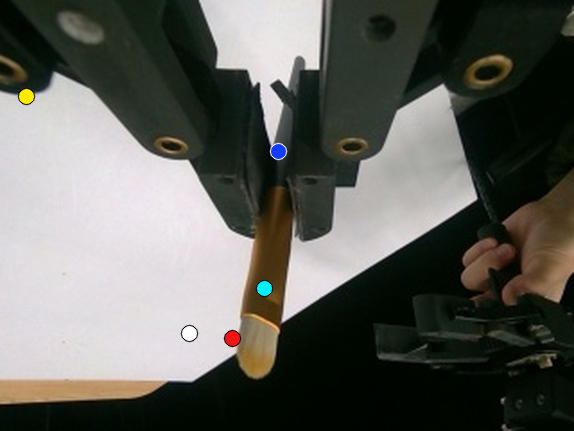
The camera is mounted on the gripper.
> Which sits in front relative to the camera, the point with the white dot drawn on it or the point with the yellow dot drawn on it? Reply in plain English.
The nearer one is the point with the yellow dot drawn on it.
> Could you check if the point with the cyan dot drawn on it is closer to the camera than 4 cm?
No
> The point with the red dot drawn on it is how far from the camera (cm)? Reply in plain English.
Approximately 53.1 cm.
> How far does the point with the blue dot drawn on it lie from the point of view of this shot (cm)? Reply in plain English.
10.4 cm, roughly.
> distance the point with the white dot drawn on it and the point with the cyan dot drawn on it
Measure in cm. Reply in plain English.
42.2 cm or so.
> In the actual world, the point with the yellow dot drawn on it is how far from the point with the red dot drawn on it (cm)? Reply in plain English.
My estimate is 40.4 cm.
